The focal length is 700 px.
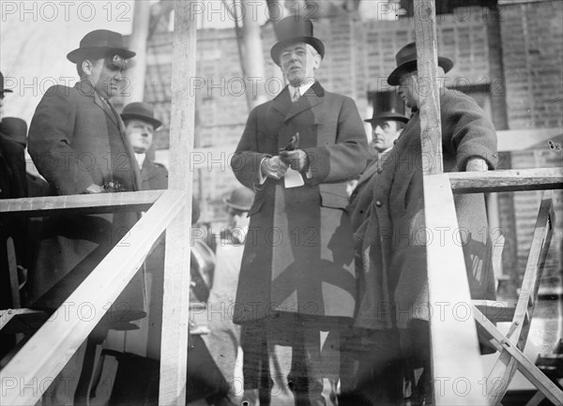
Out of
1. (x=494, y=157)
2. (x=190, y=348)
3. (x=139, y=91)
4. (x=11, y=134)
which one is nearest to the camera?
(x=494, y=157)

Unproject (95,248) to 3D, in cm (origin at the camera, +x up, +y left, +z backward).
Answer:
(-26, 105, -397)

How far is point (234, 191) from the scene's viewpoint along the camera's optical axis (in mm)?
6742

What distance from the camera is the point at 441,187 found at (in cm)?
313

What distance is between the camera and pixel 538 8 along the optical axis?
830 cm

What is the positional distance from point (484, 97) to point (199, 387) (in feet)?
17.3

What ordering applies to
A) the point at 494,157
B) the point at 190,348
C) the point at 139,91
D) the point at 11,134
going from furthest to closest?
the point at 139,91
the point at 11,134
the point at 190,348
the point at 494,157

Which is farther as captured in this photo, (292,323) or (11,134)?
(11,134)

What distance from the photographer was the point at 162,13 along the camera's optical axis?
950 centimetres

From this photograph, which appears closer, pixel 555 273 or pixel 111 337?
pixel 111 337

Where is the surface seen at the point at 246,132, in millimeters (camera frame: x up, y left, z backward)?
(459, 229, -4598)

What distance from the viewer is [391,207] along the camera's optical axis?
4195 millimetres

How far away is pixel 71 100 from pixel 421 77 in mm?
2032

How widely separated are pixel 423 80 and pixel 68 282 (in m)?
2.17

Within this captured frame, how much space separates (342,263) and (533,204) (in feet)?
14.4

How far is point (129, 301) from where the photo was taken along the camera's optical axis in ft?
13.1

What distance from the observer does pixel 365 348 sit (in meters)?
4.21

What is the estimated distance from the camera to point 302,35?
449cm

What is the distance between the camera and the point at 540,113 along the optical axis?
8.15 meters

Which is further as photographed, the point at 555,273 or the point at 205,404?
the point at 555,273

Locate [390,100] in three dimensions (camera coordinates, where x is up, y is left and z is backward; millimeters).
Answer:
(831, -889, -5730)

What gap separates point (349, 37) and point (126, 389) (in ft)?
17.9

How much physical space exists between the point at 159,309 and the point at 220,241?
1772 mm
